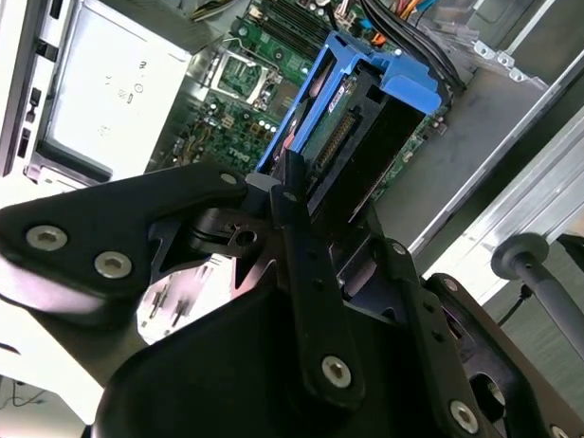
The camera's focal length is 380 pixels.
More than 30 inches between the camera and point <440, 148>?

no

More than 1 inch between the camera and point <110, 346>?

yes

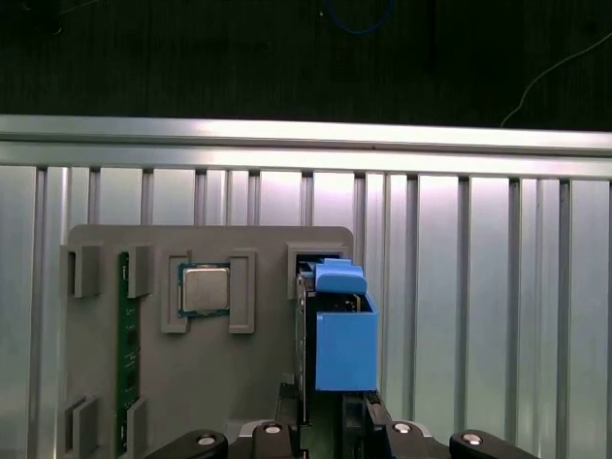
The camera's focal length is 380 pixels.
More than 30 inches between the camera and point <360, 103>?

yes

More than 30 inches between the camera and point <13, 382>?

no

